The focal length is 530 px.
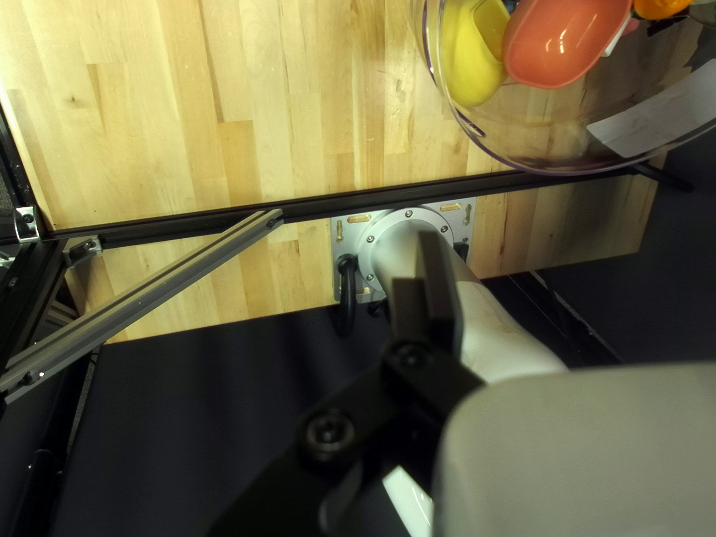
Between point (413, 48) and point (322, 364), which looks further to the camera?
point (322, 364)

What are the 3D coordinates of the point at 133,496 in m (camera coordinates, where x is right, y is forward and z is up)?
(-0.297, 0.707, -0.302)

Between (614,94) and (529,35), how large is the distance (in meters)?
0.30

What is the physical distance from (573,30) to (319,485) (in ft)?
1.39

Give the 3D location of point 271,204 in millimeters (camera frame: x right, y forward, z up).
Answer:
(-98, 598, 73)

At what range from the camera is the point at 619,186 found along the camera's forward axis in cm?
70.9

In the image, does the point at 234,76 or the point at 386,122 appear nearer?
the point at 234,76

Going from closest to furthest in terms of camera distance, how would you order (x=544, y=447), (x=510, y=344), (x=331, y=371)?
1. (x=544, y=447)
2. (x=510, y=344)
3. (x=331, y=371)

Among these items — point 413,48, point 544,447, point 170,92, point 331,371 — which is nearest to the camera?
point 544,447

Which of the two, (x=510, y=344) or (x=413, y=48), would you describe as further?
(x=413, y=48)

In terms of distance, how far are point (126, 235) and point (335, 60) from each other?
0.936ft

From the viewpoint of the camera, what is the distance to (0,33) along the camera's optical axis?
0.46 metres

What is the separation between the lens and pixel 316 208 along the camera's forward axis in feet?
1.99

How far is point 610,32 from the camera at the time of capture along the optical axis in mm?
410

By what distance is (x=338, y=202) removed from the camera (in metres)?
0.61

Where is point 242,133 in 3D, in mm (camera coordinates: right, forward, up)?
(-119, 550, 140)

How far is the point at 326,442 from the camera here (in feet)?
0.30

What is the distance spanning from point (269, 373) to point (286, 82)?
516 millimetres

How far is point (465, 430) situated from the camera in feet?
0.24

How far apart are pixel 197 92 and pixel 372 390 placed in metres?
0.49

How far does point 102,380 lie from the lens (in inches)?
35.10

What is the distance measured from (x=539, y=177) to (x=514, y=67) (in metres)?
0.31

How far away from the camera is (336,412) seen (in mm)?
95
